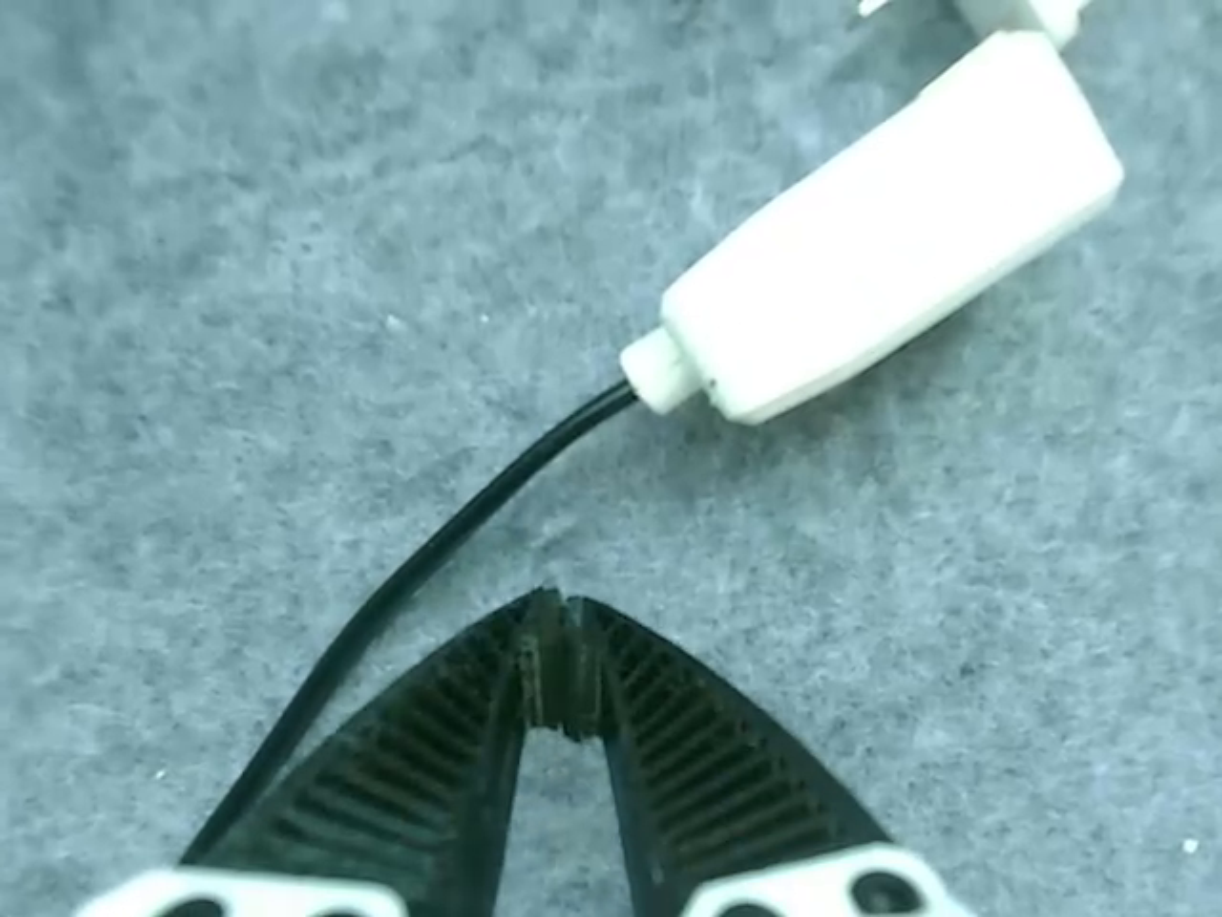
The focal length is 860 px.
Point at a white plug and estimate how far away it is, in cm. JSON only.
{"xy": [999, 161], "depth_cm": 9.2}
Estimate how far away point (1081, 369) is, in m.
0.12
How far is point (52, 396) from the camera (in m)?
0.13
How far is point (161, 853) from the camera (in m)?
0.14
